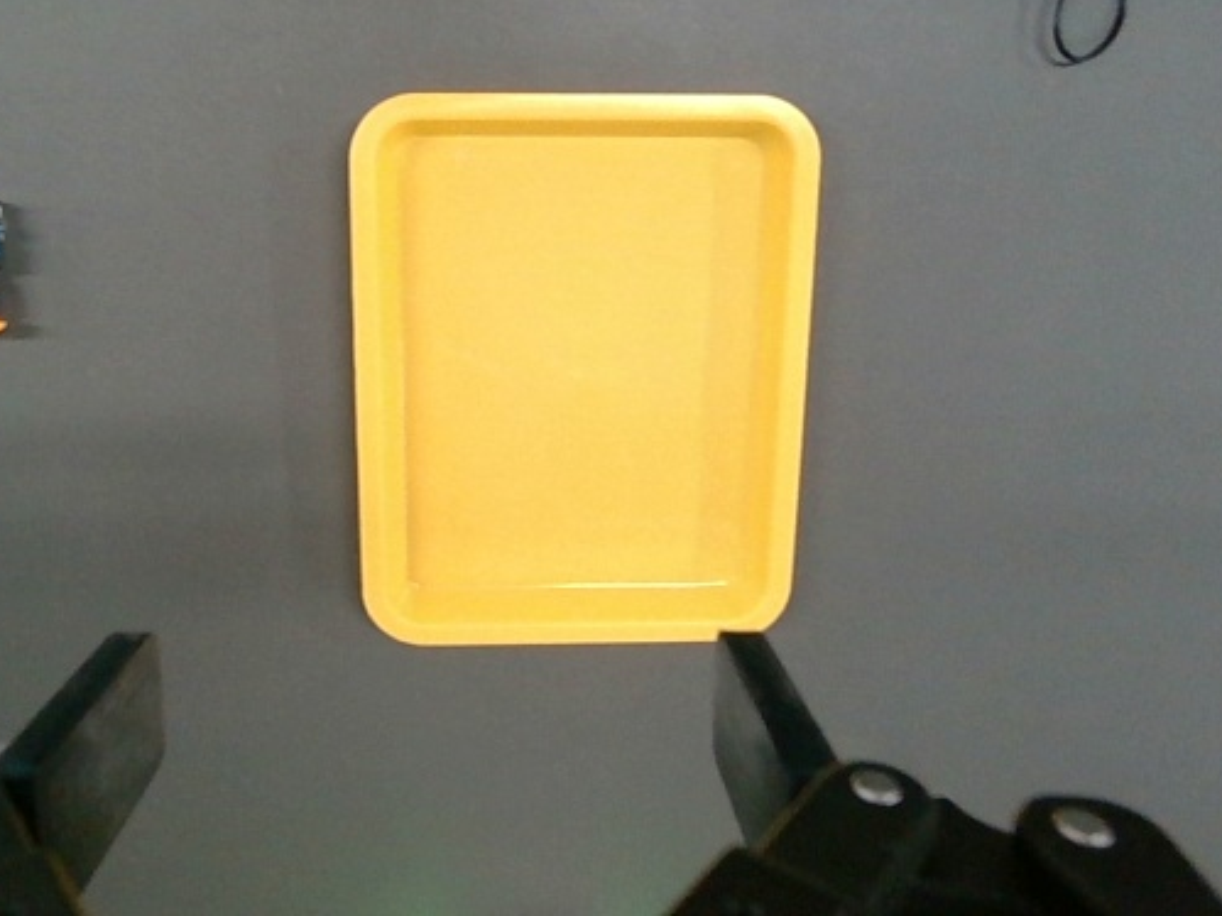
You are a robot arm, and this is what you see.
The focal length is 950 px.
**Question:** How much is the width of the yellow tray? Measure in millimeters.
**Answer:** about 267mm

